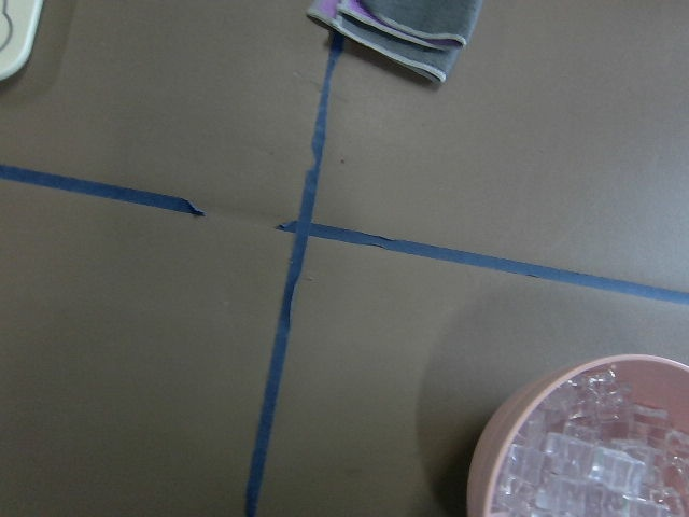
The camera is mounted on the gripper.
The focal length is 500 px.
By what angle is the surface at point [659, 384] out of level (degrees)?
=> 76°.
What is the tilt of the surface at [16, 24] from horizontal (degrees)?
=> 8°.
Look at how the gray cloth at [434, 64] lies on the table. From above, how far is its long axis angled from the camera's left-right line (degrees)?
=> 10°.
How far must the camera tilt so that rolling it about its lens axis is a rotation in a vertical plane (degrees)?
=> 79°.
